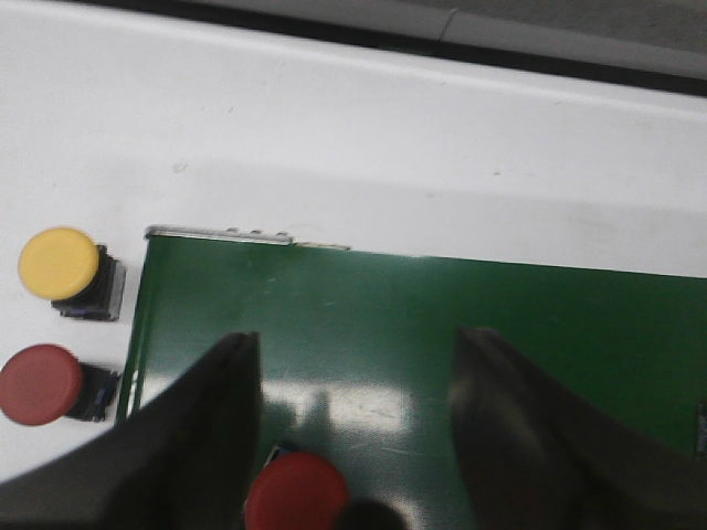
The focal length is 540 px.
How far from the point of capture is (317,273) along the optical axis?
0.30 metres

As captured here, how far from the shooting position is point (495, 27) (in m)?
0.40

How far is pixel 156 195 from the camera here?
36.8 cm

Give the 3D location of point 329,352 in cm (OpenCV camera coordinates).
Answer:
(-1.3, 6.0, 28.8)

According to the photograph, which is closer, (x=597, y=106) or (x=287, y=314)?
(x=287, y=314)

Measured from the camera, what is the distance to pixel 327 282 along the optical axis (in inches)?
11.69

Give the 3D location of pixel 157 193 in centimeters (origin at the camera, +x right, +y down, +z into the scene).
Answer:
(-13.3, -3.2, 36.8)

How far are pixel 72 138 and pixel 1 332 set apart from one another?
0.13m

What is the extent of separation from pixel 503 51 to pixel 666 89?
146mm

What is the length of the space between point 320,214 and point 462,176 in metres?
0.11

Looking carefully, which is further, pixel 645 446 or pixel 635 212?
pixel 635 212

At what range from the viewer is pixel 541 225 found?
1.316 feet

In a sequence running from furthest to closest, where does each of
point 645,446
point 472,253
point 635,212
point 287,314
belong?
1. point 635,212
2. point 472,253
3. point 287,314
4. point 645,446

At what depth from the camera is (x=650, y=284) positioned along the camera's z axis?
321 mm

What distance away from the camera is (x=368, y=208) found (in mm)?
386

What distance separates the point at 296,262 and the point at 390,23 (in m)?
0.22

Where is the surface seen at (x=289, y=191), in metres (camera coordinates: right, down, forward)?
(-0.045, -0.035, 0.382)

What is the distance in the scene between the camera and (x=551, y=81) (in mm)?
441

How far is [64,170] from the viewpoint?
36.5cm

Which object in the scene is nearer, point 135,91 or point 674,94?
point 135,91

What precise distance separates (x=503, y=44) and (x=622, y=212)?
158 millimetres

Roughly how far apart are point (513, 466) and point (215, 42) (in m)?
0.39

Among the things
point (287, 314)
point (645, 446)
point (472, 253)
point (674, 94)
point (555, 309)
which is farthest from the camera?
point (674, 94)
